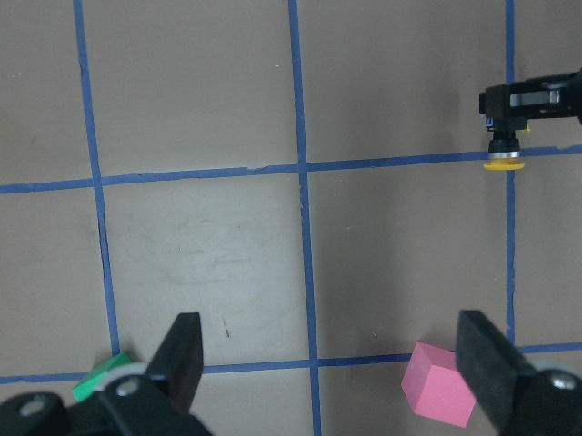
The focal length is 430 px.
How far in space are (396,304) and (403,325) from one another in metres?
0.028

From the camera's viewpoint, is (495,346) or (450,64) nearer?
(495,346)

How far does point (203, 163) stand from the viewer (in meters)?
0.490

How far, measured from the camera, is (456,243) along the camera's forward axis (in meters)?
0.500

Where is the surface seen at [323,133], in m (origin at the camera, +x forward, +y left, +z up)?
(0.486, -0.028, 0.096)

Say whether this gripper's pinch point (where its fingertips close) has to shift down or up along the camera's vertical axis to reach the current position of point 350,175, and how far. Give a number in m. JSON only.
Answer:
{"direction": "up", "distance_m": 0.086}

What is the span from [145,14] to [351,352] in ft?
1.500

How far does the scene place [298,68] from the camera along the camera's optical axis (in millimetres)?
478

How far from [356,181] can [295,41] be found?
0.171 metres

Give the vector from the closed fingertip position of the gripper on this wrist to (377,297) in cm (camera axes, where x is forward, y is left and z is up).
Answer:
(34.9, -8.3, -5.8)

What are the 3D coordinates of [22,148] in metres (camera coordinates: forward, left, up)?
(0.488, 0.318, 0.079)

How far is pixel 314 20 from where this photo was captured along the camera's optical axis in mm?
472

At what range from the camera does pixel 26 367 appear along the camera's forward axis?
1.700 feet

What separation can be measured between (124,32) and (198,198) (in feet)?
0.662

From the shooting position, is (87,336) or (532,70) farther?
(87,336)

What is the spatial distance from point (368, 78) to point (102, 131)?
30.9 centimetres

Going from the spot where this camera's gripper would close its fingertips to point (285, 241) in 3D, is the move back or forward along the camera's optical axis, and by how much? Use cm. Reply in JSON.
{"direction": "forward", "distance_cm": 34.1}

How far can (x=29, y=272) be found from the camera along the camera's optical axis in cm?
50.4

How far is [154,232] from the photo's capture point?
49.9 centimetres

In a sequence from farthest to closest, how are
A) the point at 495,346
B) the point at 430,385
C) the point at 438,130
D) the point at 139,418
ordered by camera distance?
the point at 438,130, the point at 430,385, the point at 495,346, the point at 139,418

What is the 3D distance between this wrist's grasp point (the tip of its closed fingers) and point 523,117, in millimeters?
313

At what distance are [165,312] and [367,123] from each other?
1.069 feet

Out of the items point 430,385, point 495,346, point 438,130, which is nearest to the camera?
point 495,346

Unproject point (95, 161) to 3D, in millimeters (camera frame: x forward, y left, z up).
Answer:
(489, 234, 64)

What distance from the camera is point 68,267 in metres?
0.504

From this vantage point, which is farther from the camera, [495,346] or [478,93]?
[478,93]

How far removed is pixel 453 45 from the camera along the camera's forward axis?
1.559 feet
